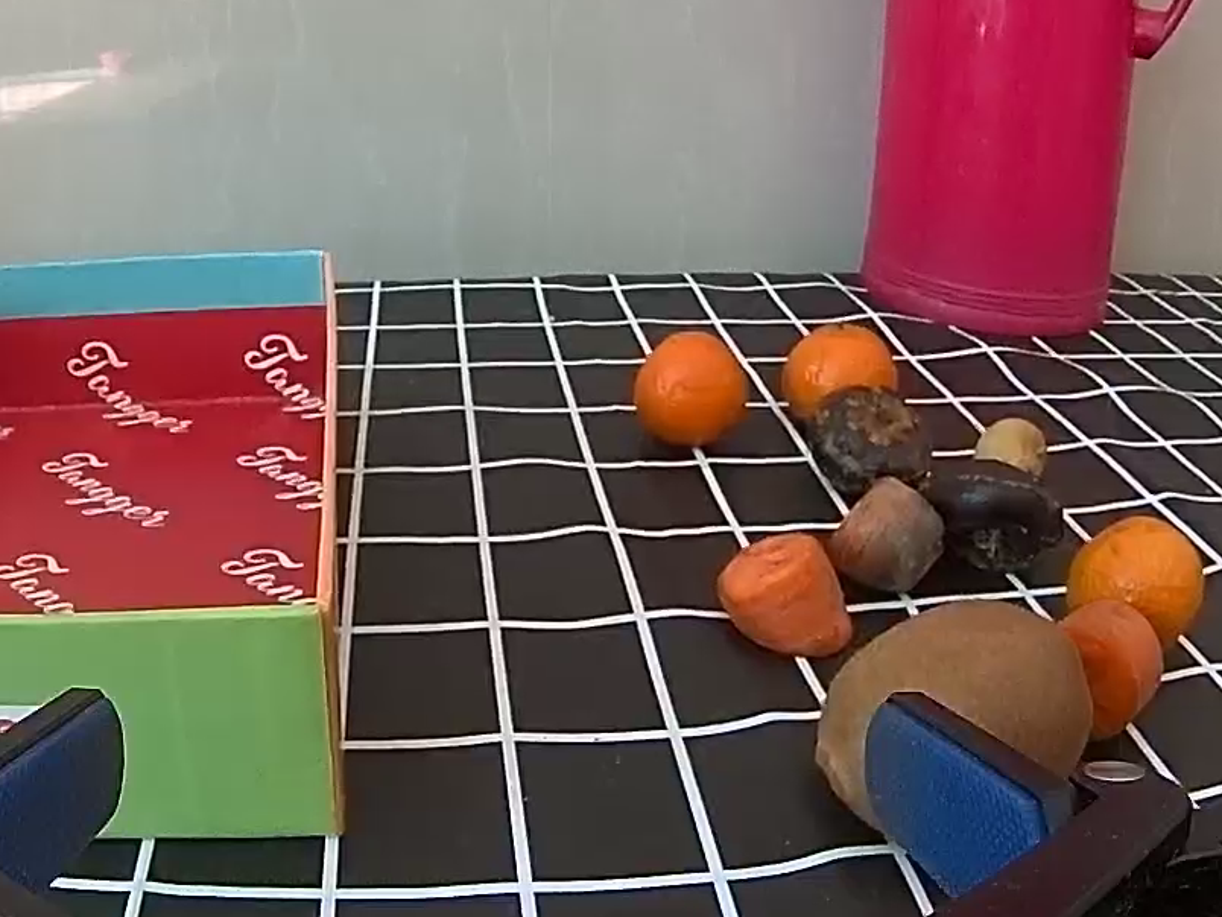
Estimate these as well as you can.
If this scene were split into depth-ordered layers for compositing, would the layer for the kiwi sit above the layer for the orange fruit at (689, 388)?
Answer: Yes.
Which way should the camera pan to bring the kiwi to the centre of the view, right or left?
Answer: Right.
The kiwi would fall on which page of a book spread, right or left, if the image is printed as-is?
Answer: Right.
Moving straight from the camera at a steady speed, which of the kiwi or the small orange at (841, 355) would be reached later?
Answer: The small orange.
